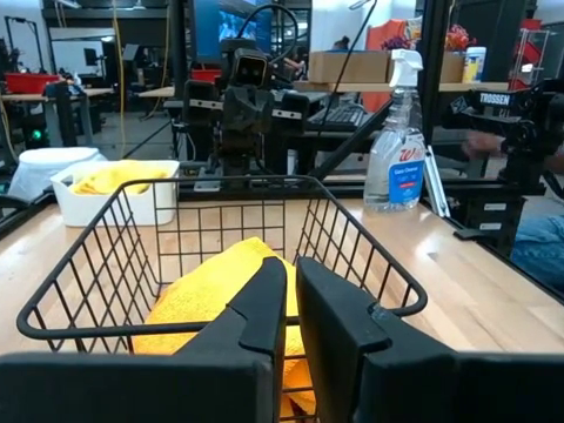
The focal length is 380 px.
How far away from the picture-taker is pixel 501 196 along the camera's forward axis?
2.700 feet

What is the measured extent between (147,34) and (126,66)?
50.8cm

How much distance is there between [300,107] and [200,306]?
15.25 inches

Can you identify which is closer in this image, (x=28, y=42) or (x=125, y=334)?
(x=125, y=334)

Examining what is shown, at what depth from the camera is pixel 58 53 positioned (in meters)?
4.69

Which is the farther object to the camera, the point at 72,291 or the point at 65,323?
the point at 72,291

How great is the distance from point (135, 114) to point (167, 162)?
195.72 inches

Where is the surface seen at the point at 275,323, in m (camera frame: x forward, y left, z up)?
(0.069, 0.001, -0.020)

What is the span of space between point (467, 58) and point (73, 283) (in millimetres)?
3206

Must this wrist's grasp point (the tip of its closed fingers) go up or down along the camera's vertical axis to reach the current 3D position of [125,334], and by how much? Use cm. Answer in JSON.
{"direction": "down", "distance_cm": 4.3}

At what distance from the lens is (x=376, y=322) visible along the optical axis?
69mm

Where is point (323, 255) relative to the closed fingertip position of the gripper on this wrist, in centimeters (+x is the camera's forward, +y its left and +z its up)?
(42.5, -5.4, -4.1)

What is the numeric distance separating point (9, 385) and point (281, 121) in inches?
23.31

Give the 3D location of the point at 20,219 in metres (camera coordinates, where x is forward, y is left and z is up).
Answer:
(0.618, 0.448, -0.013)

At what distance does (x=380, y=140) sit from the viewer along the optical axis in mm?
713

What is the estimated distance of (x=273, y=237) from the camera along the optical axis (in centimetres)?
59.5

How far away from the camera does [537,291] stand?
0.47 metres

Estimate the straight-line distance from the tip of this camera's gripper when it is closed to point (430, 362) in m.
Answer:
0.07

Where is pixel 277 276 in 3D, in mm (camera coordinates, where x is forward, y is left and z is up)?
(92, 1, -16)

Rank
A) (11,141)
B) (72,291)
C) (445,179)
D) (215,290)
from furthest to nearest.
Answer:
(11,141) > (445,179) > (72,291) > (215,290)

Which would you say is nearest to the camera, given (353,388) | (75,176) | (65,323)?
(353,388)

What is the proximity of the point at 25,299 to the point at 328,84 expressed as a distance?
2.25m

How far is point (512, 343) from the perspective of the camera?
378 mm

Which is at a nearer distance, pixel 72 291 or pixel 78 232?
pixel 72 291

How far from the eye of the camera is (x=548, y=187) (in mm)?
855

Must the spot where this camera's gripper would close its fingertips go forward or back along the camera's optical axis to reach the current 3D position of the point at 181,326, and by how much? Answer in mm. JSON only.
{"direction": "forward", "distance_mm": 84}

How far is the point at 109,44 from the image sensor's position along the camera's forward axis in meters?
4.85
